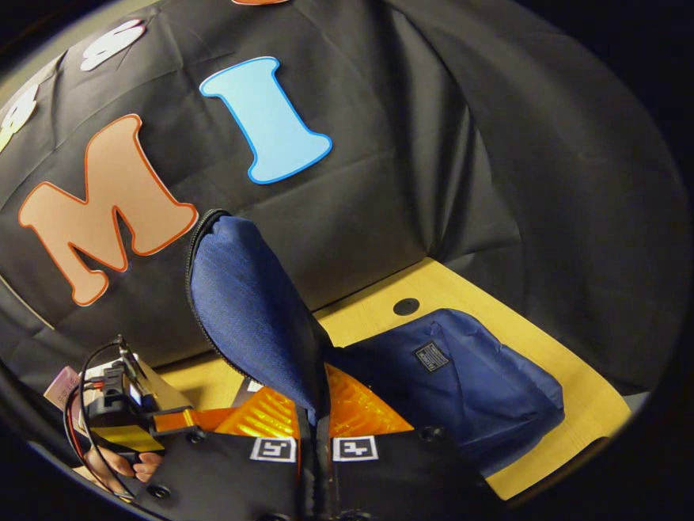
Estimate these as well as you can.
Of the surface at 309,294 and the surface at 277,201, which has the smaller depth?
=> the surface at 277,201
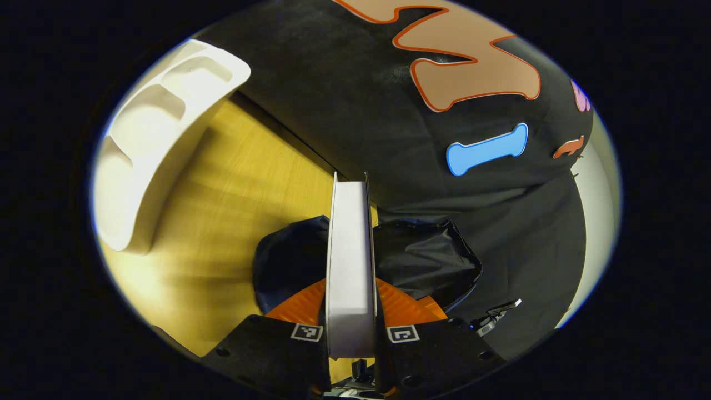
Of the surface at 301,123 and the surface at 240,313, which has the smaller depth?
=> the surface at 240,313
